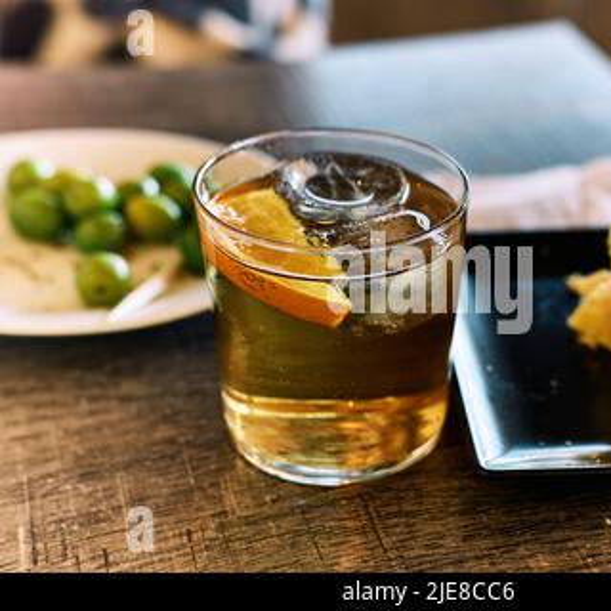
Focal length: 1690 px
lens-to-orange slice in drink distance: 0.50 meters.
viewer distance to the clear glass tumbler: 0.49 meters.
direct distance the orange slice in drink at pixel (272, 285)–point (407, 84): 0.36 meters.
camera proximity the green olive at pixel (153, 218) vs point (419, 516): Point (419, 516).
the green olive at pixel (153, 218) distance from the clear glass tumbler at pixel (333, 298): 0.17 meters.
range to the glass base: 0.53 meters.
